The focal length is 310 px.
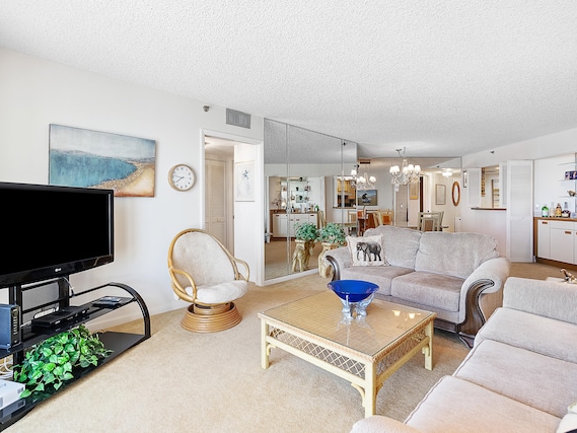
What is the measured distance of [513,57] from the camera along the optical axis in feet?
8.71

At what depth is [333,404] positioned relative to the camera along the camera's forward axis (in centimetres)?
185

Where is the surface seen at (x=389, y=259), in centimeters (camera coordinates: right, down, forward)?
(122, 51, 377)

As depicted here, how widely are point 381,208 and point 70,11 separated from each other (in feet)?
29.6

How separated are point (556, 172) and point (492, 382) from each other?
22.9 ft

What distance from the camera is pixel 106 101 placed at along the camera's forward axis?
293 centimetres

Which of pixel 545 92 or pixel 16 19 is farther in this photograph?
pixel 545 92

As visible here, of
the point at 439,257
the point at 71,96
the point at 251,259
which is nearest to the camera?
the point at 71,96

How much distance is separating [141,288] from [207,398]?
1722mm

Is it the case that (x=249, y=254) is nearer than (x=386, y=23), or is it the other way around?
(x=386, y=23)

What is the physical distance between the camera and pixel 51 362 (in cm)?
199

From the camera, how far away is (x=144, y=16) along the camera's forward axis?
2.02 meters

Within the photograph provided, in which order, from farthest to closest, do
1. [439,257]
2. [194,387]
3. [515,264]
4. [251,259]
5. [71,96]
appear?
[515,264] > [251,259] > [439,257] > [71,96] > [194,387]

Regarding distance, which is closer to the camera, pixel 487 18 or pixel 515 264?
pixel 487 18

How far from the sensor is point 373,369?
1.64 metres

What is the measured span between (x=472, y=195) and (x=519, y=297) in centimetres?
671

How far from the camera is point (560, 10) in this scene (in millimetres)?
2021

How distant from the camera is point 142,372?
2.17 m

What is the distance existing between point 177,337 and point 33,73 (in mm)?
2547

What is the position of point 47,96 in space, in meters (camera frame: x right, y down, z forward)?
(-2.06, -1.02, 2.59)

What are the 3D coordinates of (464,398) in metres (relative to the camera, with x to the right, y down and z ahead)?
(0.68, 0.70, 1.21)

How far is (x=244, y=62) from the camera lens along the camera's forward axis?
2678mm

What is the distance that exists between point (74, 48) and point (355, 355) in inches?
119
